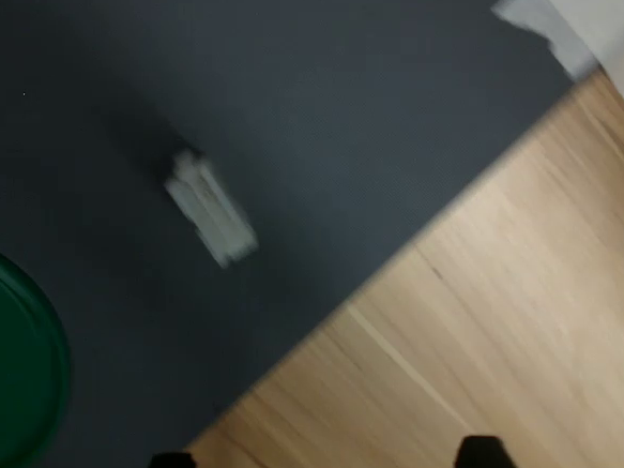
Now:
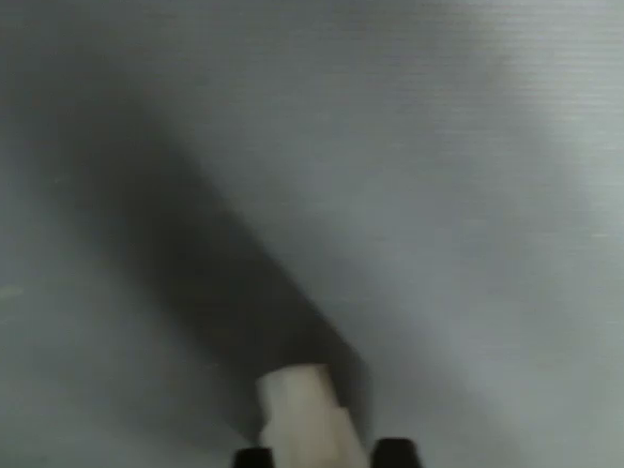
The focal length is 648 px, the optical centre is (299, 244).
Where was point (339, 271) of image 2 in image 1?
[218, 98]
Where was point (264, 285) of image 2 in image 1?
[179, 110]
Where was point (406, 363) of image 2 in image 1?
[262, 155]
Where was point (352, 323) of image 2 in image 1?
[229, 131]
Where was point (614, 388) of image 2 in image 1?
[377, 161]
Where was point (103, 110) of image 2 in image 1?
[90, 14]
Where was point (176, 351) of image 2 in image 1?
[134, 157]
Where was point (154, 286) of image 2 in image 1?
[119, 115]
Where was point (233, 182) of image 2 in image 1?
[157, 49]
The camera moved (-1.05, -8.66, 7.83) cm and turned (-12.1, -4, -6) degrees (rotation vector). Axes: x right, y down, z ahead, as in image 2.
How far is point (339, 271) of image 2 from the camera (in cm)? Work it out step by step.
Same point in image 1: (218, 98)
Lens distortion: small
Without the rotation = (218, 98) rotated by (12.1, 4, 6) degrees = (284, -60)
Disparity in y = -60 − 271 = -331 px
Pixels from centre = -60 − 244 = -304 px
Depth = (focal length × move down − pixels from centre × move ahead) / disparity = (648 × (-8.66) − (-304) × 7.83) / (-331) = (-5611.68 − (-2380.32)) / (-331) = -3231.36 / (-331) = 9.8 cm
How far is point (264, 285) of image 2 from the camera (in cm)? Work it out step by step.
Same point in image 1: (179, 110)
Lens distortion: small
Without the rotation = (179, 110) rotated by (12.1, 4, 6) degrees = (241, -50)
Disparity in y = -50 − 285 = -335 px
Pixels from centre = -50 − 244 = -294 px
Depth = (focal length × move down − pixels from centre × move ahead) / disparity = (648 × (-8.66) − (-294) × 7.83) / (-335) = (-5611.68 − (-2302.02)) / (-335) = -3309.66 / (-335) = 9.9 cm
